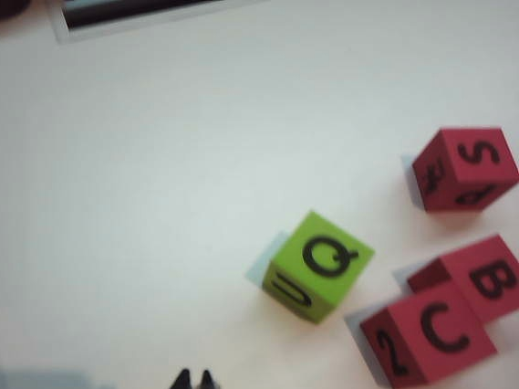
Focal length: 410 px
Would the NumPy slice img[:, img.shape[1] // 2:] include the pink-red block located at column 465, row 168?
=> Yes
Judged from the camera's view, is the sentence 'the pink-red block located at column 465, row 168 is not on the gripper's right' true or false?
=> False
